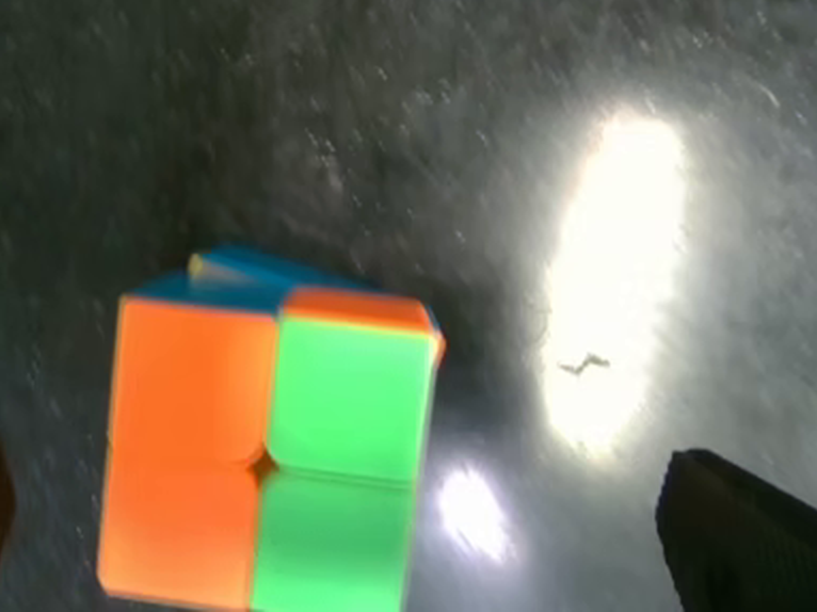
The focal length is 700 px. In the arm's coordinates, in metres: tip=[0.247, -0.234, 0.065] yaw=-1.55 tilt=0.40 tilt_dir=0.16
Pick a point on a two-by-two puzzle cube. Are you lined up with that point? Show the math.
Two-by-two puzzle cube: pixel (269, 463)
Going straight down, the gripper lands at: (350, 422)
Error right in the image ≈ -0.013 m
Error up in the image ≈ -0.008 m
Image right, in the arm's axes = (cos(yaw), sin(yaw)) = (cos(-1.55), sin(-1.55)) = (0.021, -1.000)
Image up, in the arm's axes = (-sin(yaw), cos(yaw)) = (1.000, 0.021)
Move = error right × image right + error up × image up = -0.013 × (0.021, -1.000) + (-0.008) × (1.000, 0.021) = (-0.008, 0.013) m
Goal = tip + move = (0.247, -0.234) + (-0.008, 0.013) = (0.239, -0.221) m
Distance to move = √((-0.008)² + 0.013²) = 0.015 m
Lined up (within 0.02 m)? 0.015 < 0.02, so yes
